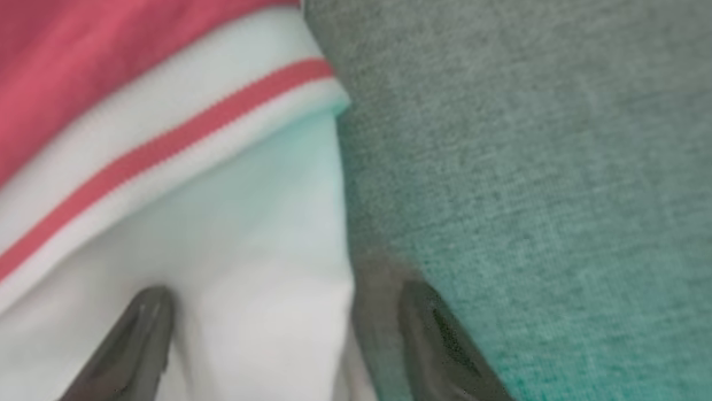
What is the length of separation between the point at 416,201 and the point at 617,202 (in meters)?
0.031

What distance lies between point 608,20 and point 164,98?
2.87 inches

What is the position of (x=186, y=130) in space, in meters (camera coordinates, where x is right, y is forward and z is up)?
(-0.026, 0.087, 0.011)

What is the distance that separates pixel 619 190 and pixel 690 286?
1.8 cm

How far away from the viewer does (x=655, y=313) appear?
9.2 cm

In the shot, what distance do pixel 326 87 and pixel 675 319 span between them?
0.064 meters

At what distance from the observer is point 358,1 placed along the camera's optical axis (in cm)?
10.8

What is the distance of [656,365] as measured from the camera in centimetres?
9.1

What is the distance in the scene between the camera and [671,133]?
0.317ft

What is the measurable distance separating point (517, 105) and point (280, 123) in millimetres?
40

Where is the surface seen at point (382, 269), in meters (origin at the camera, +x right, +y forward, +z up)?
(0.004, 0.098, -0.012)

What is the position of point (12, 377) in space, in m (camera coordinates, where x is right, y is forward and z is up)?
(-0.064, 0.096, -0.033)

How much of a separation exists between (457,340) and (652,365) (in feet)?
0.101

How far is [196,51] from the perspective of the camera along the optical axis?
88 mm

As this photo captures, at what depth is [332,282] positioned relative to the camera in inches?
3.62

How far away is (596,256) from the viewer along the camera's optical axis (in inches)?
3.73

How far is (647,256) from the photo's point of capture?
0.308 feet

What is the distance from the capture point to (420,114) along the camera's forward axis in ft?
0.336
